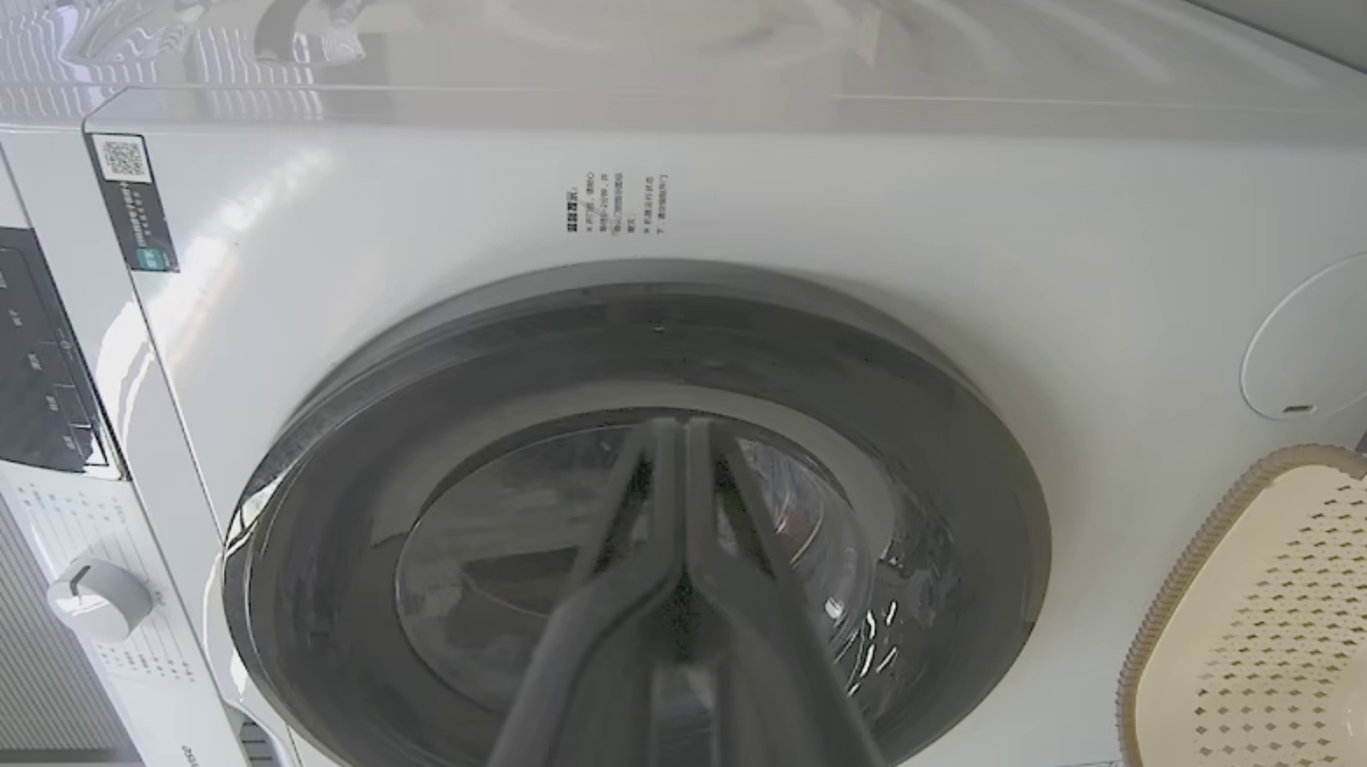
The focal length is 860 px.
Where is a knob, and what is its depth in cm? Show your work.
Position in the image: (95, 598)
Opposite edges: (64, 575), (135, 626)
Apparent size = sqrt((135 - 64)^2 + (626 - 575)^2) = 87 px
True size ≈ 5.1 cm
Distance = focal length * true size / apparent size = 860 * 5.1 / 87 = 50.4 cm
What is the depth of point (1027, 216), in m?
0.413
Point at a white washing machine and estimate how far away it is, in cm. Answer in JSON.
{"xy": [353, 221], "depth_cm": 39.2}
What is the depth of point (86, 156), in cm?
36.6
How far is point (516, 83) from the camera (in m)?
0.415
